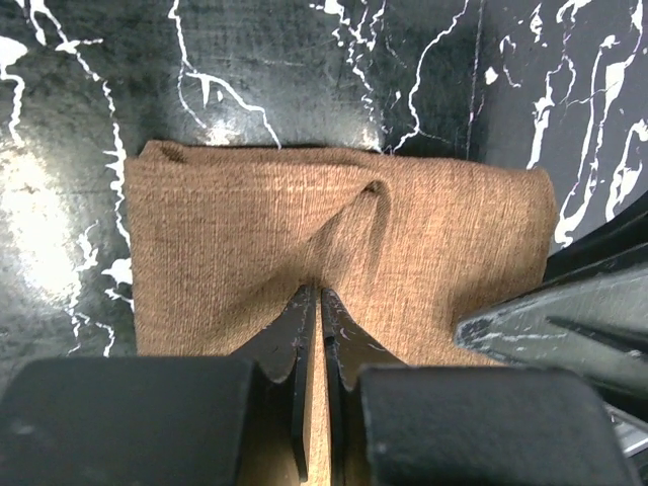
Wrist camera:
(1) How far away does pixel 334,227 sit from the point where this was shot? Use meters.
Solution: 0.141m
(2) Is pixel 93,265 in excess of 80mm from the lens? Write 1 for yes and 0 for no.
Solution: 1
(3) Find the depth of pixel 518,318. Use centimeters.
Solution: 14.5cm
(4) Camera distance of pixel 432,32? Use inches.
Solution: 5.9in
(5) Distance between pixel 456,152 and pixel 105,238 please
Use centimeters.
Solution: 14.2cm
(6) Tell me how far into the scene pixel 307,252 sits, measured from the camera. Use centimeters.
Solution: 14.2cm
